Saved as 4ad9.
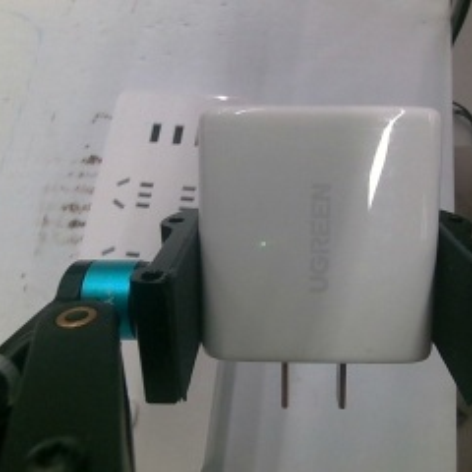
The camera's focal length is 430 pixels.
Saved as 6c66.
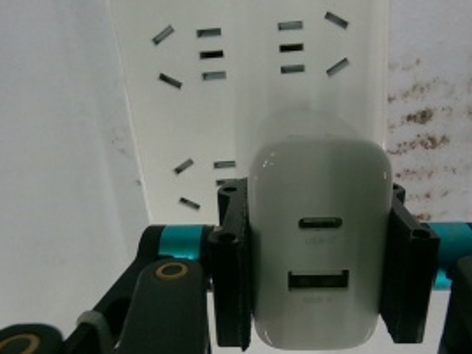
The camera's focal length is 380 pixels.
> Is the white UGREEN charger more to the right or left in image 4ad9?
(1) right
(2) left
(1)
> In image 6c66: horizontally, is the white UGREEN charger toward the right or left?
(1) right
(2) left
(1)
